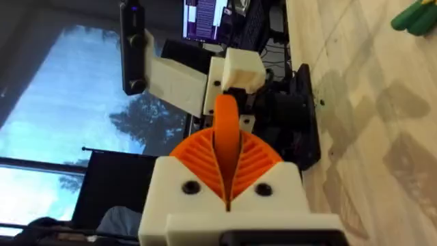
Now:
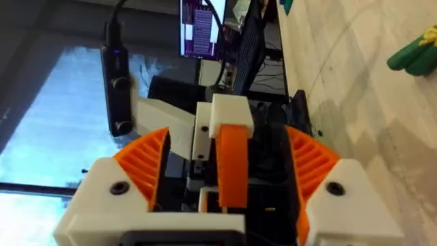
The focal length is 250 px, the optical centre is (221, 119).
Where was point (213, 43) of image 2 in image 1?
[216, 26]
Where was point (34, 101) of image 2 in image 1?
[34, 78]
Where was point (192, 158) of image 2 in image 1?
[203, 113]
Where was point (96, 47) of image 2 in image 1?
[96, 26]
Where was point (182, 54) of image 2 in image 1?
[184, 36]
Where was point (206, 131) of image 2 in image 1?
[218, 85]
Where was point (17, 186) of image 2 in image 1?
[17, 162]
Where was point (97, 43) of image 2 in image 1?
[98, 21]
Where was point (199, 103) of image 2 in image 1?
[212, 59]
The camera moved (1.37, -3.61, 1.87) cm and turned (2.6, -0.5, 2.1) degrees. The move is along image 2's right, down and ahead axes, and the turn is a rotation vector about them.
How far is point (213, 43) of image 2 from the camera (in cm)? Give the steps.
In image 1: (216, 26)
Lens distortion: small
With the camera's turn undone = (216, 26) rotated by (-2.6, 0.5, -2.1) degrees = (215, 39)
Disparity in y = 39 - 43 = -4 px, too small to triangulate
Depth by eye ~ 191.0 cm
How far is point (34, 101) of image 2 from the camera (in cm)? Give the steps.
In image 1: (34, 78)
Lens distortion: small
With the camera's turn undone = (34, 78) rotated by (-2.6, 0.5, -2.1) degrees = (37, 97)
Disparity in y = 97 - 101 = -4 px, too small to triangulate
Depth by eye ~ 204.8 cm
